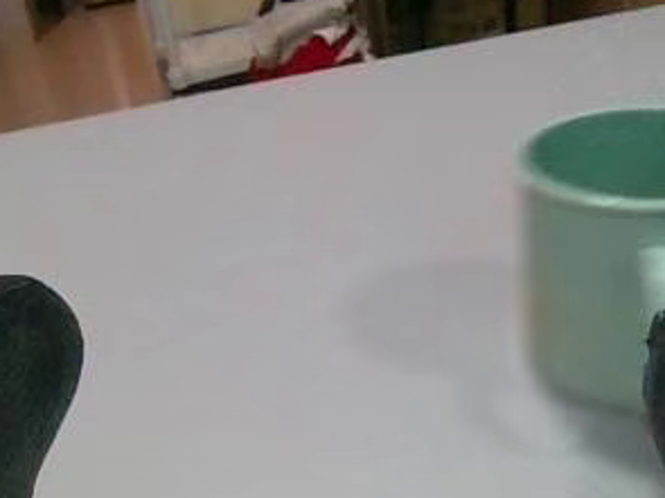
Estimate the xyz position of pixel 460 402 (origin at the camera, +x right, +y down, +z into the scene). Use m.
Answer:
(0.045, 0.054, 0.324)

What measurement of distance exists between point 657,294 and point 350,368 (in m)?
0.12

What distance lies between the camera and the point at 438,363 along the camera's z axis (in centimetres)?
34.5

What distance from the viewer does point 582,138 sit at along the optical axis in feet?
1.10

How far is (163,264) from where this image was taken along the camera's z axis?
44.5cm

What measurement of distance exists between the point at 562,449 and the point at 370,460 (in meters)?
0.06

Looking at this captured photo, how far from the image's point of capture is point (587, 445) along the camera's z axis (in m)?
0.30

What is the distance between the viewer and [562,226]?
282 mm

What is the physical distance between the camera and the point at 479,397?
0.33 m

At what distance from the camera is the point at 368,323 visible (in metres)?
0.37

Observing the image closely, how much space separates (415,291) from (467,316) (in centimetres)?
3.0

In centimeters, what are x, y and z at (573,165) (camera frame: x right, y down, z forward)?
(8.7, -3.0, 33.6)

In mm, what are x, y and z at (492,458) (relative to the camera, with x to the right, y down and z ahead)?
(51, 67, 297)

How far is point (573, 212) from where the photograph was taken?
27.7 cm

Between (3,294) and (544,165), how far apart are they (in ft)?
0.87

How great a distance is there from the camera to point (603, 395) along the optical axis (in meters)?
0.29
